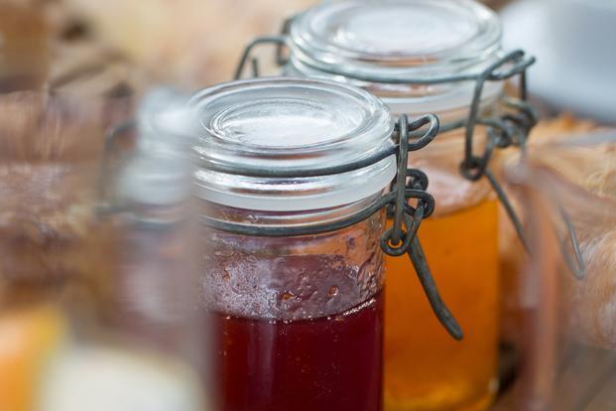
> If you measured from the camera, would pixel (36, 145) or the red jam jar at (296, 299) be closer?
Pixel (36, 145)
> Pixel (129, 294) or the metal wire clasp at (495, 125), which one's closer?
Pixel (129, 294)
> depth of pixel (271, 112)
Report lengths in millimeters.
767mm
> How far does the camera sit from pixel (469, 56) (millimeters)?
844mm
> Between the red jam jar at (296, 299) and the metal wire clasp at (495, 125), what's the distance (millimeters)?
113mm
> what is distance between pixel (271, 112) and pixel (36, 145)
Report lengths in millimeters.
208mm
